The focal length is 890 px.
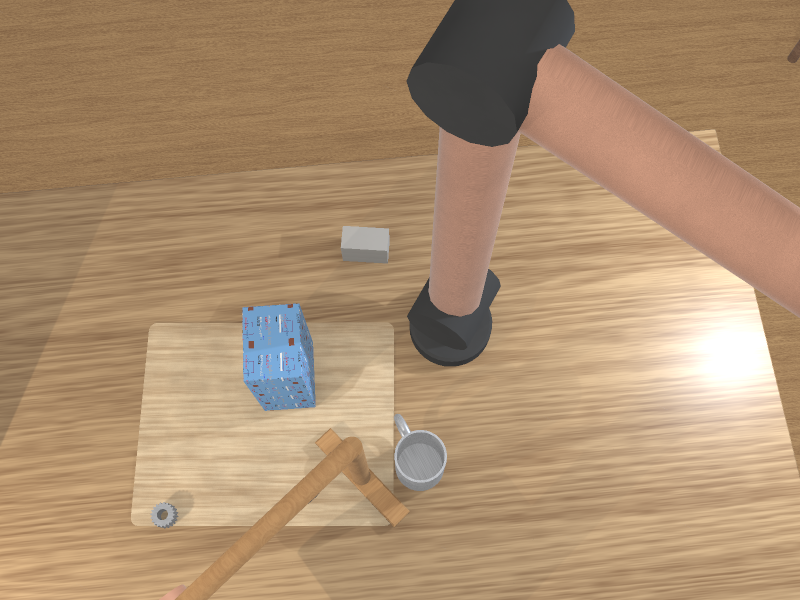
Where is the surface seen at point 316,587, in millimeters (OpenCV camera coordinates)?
(-112, 385, 1187)

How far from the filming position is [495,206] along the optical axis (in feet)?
2.770

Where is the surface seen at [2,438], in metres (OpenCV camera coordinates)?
(-0.564, 0.196, 1.256)

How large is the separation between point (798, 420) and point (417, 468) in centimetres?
131.1

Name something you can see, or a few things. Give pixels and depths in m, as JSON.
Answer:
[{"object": "block", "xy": [365, 244], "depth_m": 1.295}, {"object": "mug", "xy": [418, 457], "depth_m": 1.239}]

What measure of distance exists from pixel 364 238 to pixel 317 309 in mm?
127

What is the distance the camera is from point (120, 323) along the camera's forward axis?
1.311m

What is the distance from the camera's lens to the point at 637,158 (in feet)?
2.116

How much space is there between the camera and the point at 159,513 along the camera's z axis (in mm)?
1208

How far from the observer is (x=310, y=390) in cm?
120.1

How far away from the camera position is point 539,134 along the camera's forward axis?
0.656 m

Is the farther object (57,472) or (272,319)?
(57,472)

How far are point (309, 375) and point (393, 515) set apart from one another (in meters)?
0.222

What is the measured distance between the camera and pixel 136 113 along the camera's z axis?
2.439m

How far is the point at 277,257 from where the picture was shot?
52.90 inches

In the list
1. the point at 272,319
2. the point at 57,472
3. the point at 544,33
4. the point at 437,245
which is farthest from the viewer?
the point at 57,472

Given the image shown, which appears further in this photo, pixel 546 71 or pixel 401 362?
pixel 401 362

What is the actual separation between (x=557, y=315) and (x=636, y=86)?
1.366 metres
